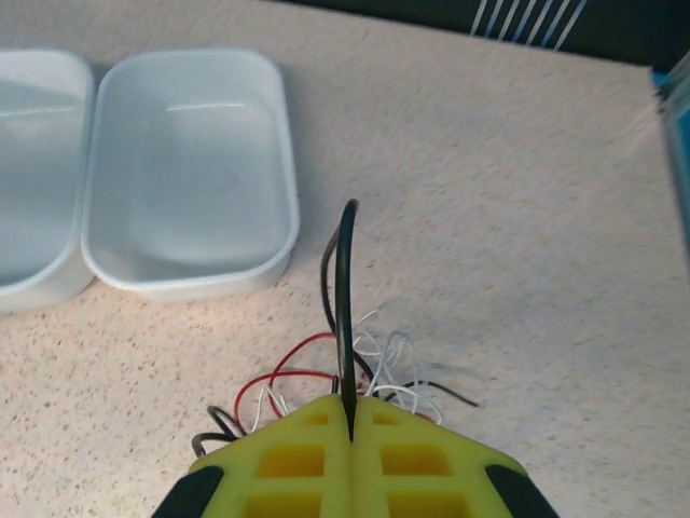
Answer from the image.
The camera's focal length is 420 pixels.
### Guess how far point 27,258 is from the lens. Give it in m.
0.37 m

### What's the distance from my viewpoint to point 584,286 (m)?
0.40 m

### Say the depth of point 392,77. Give it in m.
0.49 m

### How far off is point 483,196 from whoever took this picture (m)?
0.43 m

### distance from camera to point 85,336 (m)?
0.35 m

### For this image, determine the depth of point 548,269. Give it in m.
0.40 m

### distance from camera to point 237,345 (m)?
0.35 m

